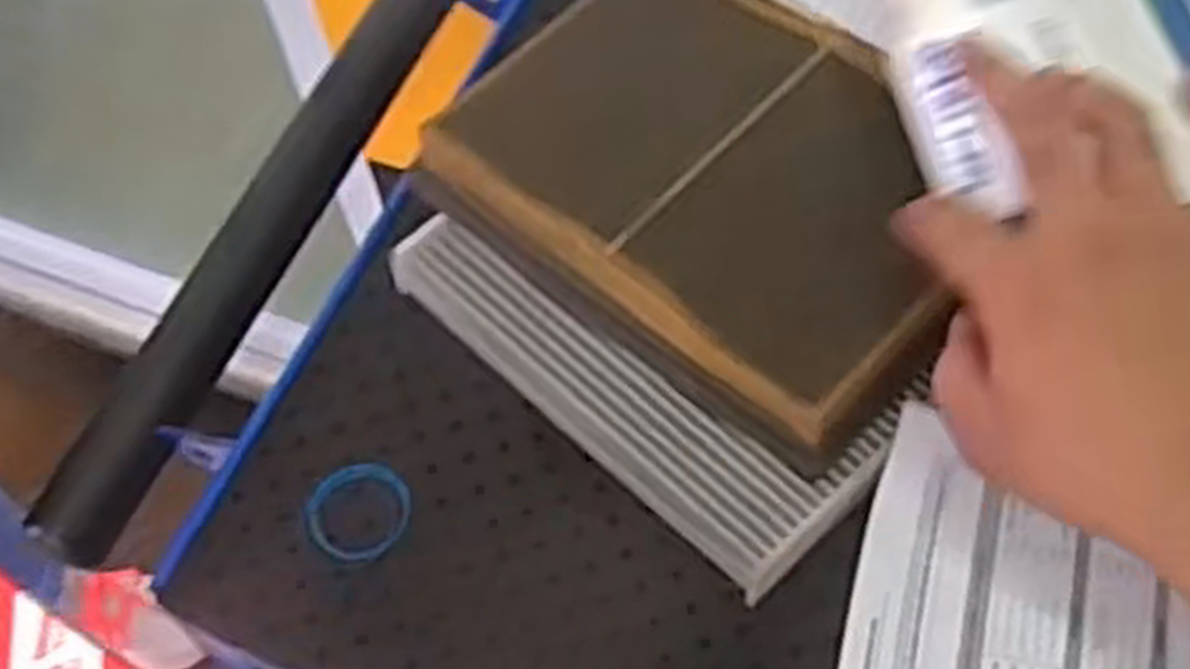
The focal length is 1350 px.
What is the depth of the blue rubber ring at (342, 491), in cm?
55.0
